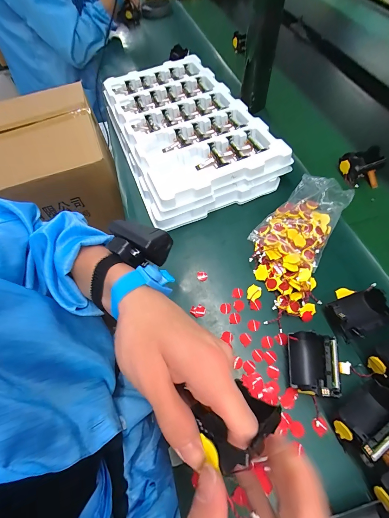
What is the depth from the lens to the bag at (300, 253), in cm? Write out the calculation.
Edge pixels: (324, 177), (279, 317)
Actual span across the line of sight ≈ 23.1 cm
Span in the image = √((324 − 279)² + (317 − 177)²) = 147 px
Focal length ≈ 250 px
Depth = focal length × actual span / span in the image = 250 × 23.1 / 147 = 39.3 cm
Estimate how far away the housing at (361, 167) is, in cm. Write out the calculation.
Edge pixels: (338, 162), (386, 161)
Actual span across the line of sight ≈ 9.0 cm
Span in the image = √((386 − 338)² + (162 − 161)²) = 48 px
Depth = focal length × actual span / span in the image = 250 × 9.0 / 48 = 46.9 cm
